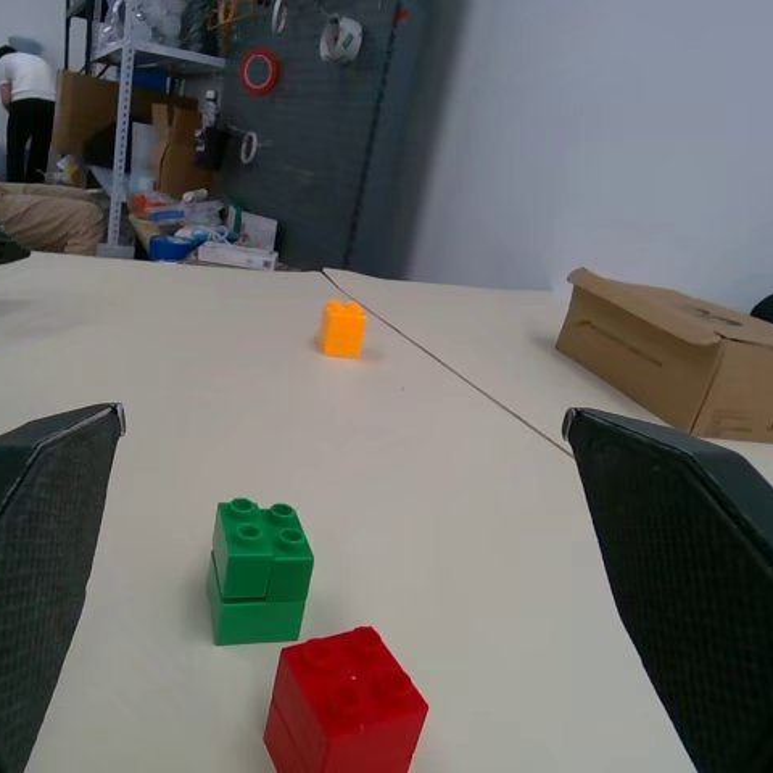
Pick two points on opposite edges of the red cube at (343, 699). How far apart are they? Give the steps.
Actual size ≈ 4.4 cm
Edge pixels: (271, 699), (424, 699)
Size in the image = 424 - 271 = 153 px
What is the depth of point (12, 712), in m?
0.064
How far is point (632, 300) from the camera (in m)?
0.567
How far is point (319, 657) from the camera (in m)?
0.177
